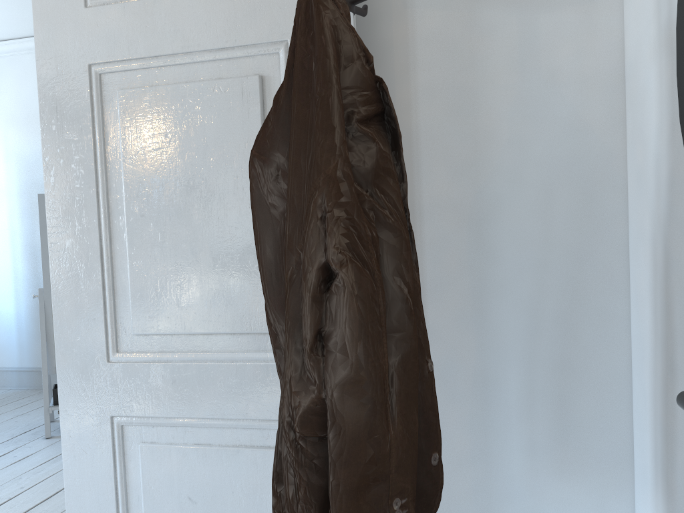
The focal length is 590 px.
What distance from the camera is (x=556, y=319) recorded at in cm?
111

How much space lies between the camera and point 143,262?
119 centimetres

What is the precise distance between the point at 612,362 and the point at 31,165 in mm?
4898

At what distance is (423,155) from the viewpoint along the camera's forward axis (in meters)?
1.14

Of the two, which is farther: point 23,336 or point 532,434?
point 23,336

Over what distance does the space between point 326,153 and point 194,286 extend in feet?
1.91

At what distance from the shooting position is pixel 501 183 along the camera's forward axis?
1115 millimetres

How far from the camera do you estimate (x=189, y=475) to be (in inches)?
46.9

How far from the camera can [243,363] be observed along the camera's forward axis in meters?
1.16

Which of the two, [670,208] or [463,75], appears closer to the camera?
[670,208]

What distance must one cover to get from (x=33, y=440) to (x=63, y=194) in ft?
9.54

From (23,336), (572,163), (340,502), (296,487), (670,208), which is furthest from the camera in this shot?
(23,336)

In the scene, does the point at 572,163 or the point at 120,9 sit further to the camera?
the point at 120,9

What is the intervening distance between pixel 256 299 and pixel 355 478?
0.54 metres

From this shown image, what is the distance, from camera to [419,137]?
1.14m

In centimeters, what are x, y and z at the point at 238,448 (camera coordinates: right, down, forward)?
(-20, 36, 117)

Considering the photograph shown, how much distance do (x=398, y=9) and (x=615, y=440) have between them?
0.91 metres

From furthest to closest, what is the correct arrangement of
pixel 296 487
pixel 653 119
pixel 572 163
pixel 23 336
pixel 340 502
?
pixel 23 336, pixel 572 163, pixel 653 119, pixel 296 487, pixel 340 502

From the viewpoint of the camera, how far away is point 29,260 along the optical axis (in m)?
4.86

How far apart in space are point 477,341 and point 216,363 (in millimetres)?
513

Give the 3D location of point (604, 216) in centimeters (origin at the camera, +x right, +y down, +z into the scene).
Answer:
(48, -9, 108)

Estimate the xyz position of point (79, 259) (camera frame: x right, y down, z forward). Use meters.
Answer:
(-0.54, -0.02, 1.22)

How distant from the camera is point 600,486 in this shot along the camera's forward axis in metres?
1.10
